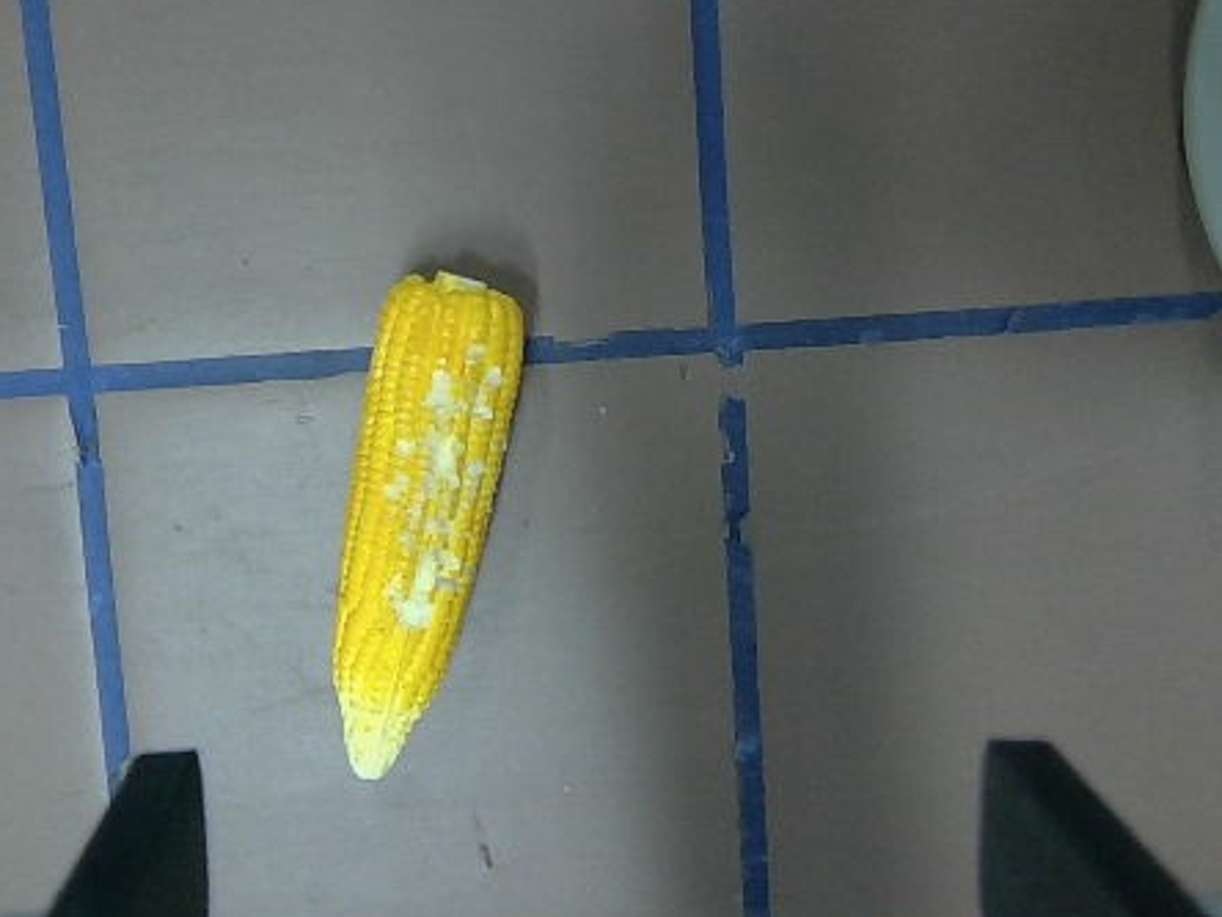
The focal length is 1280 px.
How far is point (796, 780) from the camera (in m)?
0.486
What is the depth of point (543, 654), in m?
0.482
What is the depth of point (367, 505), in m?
0.435
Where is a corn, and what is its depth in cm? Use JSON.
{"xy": [449, 353], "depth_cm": 42.2}
